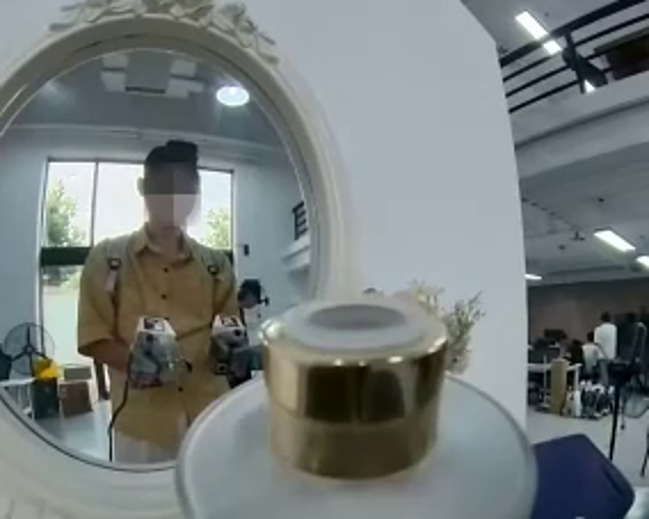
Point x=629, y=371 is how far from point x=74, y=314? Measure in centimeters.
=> Roughly 336.1 centimeters
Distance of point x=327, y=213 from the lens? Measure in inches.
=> Roughly 19.4 inches
